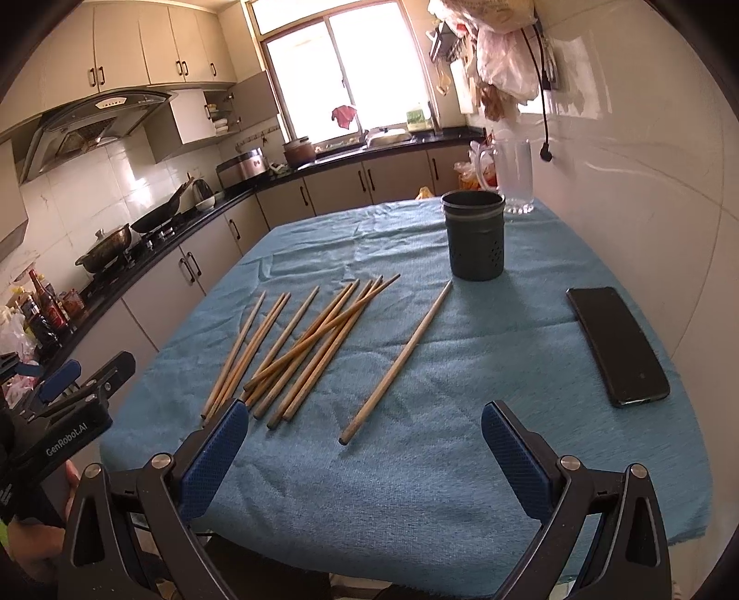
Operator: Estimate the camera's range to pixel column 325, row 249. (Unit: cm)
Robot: approximately 53.6cm
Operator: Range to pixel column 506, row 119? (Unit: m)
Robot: approximately 0.799m
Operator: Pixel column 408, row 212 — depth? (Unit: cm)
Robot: approximately 59.5cm
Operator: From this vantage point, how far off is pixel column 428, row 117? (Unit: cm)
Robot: approximately 160.8cm
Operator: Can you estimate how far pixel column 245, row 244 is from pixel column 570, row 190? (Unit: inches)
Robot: approximately 62.9in
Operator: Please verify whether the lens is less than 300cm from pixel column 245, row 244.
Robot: yep
